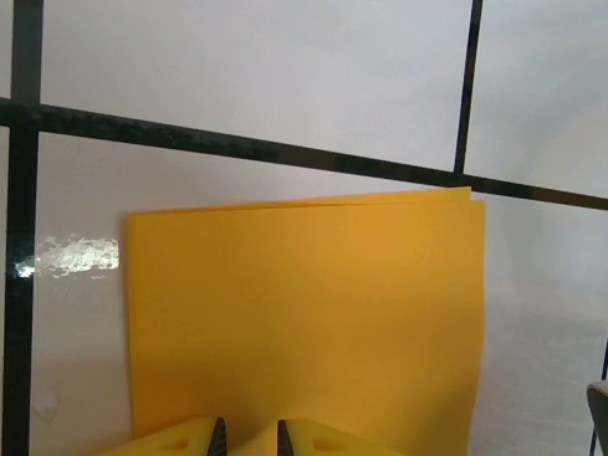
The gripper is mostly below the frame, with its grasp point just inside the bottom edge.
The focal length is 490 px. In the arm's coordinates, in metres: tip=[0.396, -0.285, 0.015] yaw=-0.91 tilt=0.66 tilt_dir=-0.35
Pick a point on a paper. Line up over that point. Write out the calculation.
Paper: pixel (304, 308)
Going straight down, the gripper lands at: (239, 430)
Offset right in the image ≈ 0.016 m
Offset up in the image ≈ 0.023 m
Image right, in the arm's axes = (cos(yaw), sin(yaw)) = (cos(-0.91), sin(-0.91)) = (0.614, -0.790)
Image up, in the arm's axes = (-sin(yaw), cos(yaw)) = (0.790, 0.614)
Move = offset right · image right + offset up · image up = 0.016 · (0.614, -0.790) + 0.023 · (0.790, 0.614) = (0.028, 0.001) m
Target = tip + move = (0.396, -0.285) + (0.028, 0.001) = (0.424, -0.284) m
Length of the move = √(0.028² + 0.001²) = 0.028 m
Already lined up (within 0.02 m)? 0.028 ≥ 0.02, so no
